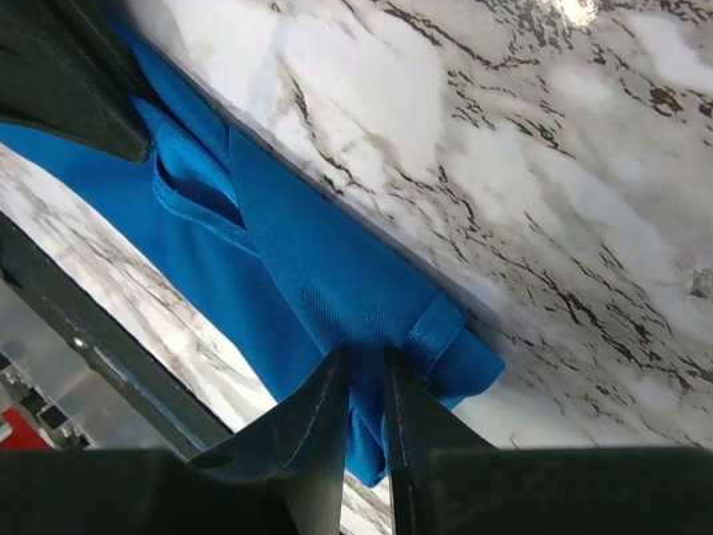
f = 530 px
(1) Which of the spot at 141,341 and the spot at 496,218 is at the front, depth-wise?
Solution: spot at 496,218
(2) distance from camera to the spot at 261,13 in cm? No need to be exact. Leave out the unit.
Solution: 12
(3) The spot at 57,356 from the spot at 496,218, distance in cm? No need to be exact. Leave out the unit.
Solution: 53
